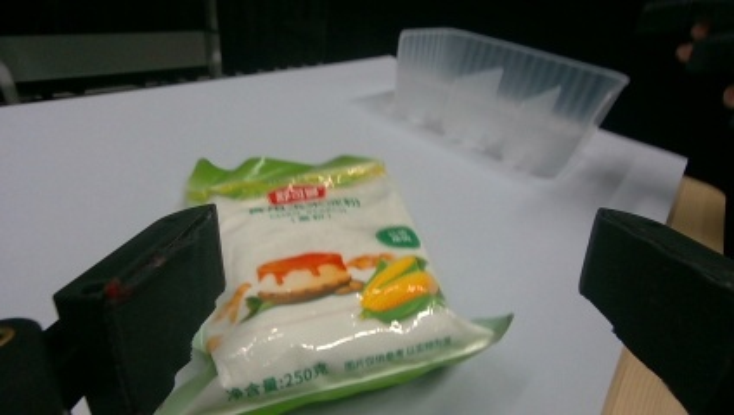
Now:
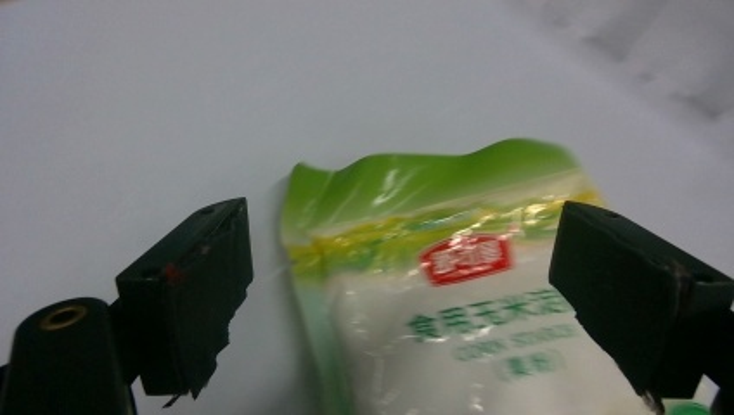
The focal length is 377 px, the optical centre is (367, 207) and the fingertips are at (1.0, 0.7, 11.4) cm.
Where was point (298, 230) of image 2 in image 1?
[198, 186]
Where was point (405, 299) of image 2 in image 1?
[254, 207]
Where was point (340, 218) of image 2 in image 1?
[225, 181]
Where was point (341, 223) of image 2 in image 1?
[225, 183]
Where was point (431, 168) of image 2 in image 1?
[288, 165]
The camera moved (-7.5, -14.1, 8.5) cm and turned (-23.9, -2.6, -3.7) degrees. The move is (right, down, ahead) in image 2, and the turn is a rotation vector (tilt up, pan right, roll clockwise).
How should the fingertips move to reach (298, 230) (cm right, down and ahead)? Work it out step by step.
Same point in image 1: (198, 186)
Lens distortion: small
Without the rotation = (198, 186) rotated by (23.9, 2.6, 3.7) degrees = (206, 4)
Disparity in y = 4 − 230 = -226 px
Pixels from centre = 4 − 207 = -203 px
Depth = (focal length × move down − pixels from centre × move ahead) / disparity = (377 × (-14.1) − (-203) × 8.5) / (-226) = (-5315.7 − (-1725.5)) / (-226) = -3590.2 / (-226) = 15.9 cm
Right of the camera = (x − centre x) × depth / focal length = (298 − 367) × 15.9 / 377 = -2.9 cm
Down from the camera = (y − centre y) × depth / focal length = (230 − 207) × 15.9 / 377 = 1.0 cm
From the fingertips = (right, down, depth) − fingertips = (-2.9, 1.0, 15.9) − (1.0, 0.7, 11.4) = (-3.9, 0.3, 4.5) cm
Would closing now pinch that exact spot? no
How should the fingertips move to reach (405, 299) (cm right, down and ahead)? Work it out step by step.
Same point in image 1: (254, 207)
Lens distortion: small
Without the rotation = (254, 207) rotated by (23.9, 2.6, 3.7) degrees = (268, 33)
Disparity in y = 33 − 299 = -266 px
Pixels from centre = 33 − 207 = -174 px
Depth = (focal length × move down − pixels from centre × move ahead) / disparity = (377 × (-14.1) − (-174) × 8.5) / (-266) = (-5315.7 − (-1479)) / (-266) = -3836.7 / (-266) = 14.4 cm
Right of the camera = (x − centre x) × depth / focal length = (405 − 367) × 14.4 / 377 = 1.5 cm
Down from the camera = (y − centre y) × depth / focal length = (299 − 207) × 14.4 / 377 = 3.5 cm
From the fingertips = (right, down, depth) − fingertips = (1.5, 3.5, 14.4) − (1.0, 0.7, 11.4) = (0.5, 2.8, 3.0) cm
Would closing now pinch that exact spot? no
